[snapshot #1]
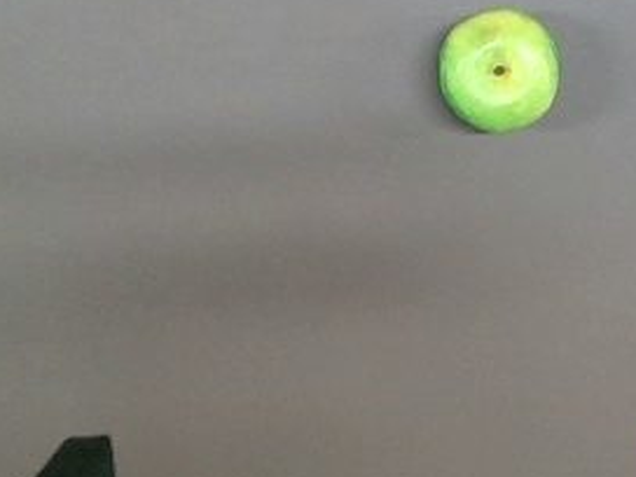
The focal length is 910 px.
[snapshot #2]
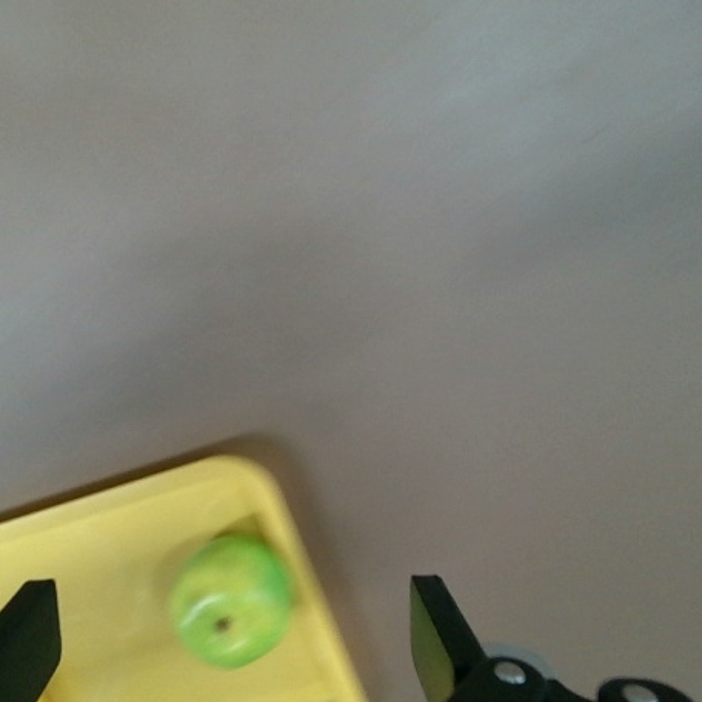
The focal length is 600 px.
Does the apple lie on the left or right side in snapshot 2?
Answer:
left
